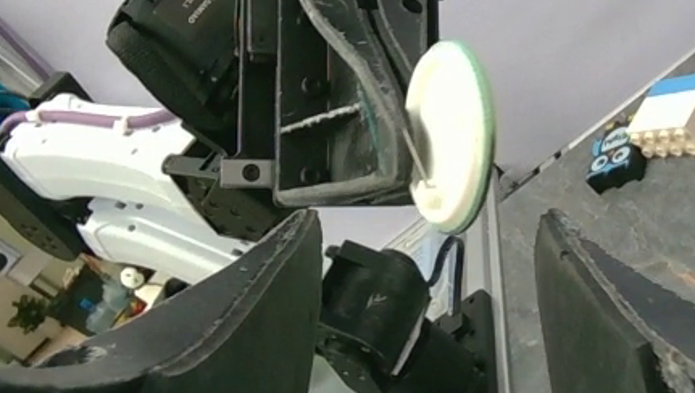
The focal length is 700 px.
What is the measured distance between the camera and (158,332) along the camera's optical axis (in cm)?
8.7

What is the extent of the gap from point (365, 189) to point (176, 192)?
0.841ft

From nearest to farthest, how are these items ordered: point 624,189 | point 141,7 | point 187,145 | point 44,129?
point 141,7
point 187,145
point 44,129
point 624,189

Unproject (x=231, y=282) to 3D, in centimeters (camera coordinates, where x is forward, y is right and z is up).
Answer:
(10.6, -1.6, -1.2)

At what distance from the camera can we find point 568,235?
119mm

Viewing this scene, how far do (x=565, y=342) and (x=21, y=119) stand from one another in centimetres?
48.2

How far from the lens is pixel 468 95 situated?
0.14 m

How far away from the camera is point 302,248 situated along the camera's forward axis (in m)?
0.12

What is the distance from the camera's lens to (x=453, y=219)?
5.78 inches

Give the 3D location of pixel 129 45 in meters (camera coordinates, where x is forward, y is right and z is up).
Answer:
(0.325, -0.097, 0.069)

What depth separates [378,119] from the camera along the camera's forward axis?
0.18m

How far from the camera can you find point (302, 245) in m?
0.12

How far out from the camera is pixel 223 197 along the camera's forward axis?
14.73 inches

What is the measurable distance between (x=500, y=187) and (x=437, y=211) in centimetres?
61.0

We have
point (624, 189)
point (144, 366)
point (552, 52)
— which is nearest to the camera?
point (144, 366)

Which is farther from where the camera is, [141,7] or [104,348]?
[141,7]

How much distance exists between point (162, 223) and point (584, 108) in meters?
0.46

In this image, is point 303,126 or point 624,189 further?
point 624,189

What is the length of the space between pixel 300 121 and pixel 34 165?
327 mm

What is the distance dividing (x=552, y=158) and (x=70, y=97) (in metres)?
0.47

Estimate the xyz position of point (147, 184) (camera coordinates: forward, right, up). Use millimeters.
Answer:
(440, -119, 8)

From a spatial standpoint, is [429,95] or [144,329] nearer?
[144,329]

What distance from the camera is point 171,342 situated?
0.08 m
